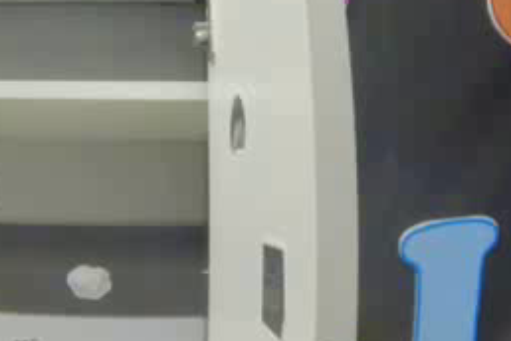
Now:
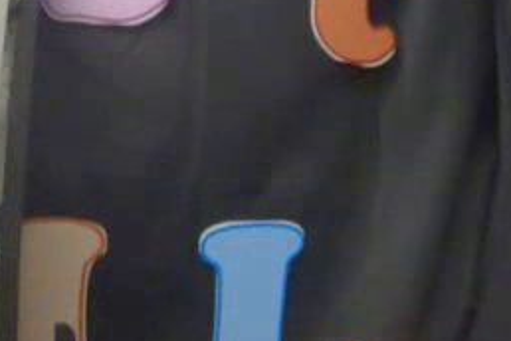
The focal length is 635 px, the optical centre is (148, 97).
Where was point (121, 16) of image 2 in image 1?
hidden
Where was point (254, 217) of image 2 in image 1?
[449, 213]
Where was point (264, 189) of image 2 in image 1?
[457, 184]
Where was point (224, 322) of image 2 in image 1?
[423, 321]
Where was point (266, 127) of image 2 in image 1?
[458, 123]
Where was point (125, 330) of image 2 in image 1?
hidden
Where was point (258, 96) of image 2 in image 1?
[448, 92]
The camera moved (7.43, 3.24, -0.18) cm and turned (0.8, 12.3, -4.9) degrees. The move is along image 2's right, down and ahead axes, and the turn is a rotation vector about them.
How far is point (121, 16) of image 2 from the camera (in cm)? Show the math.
Match in image 1: hidden, so can't triangulate
Estimated depth: about 81.6 cm
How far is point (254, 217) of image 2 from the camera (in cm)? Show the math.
Match in image 1: (449, 213)
Lens distortion: too large to triangulate
Estimated depth: about 83.4 cm
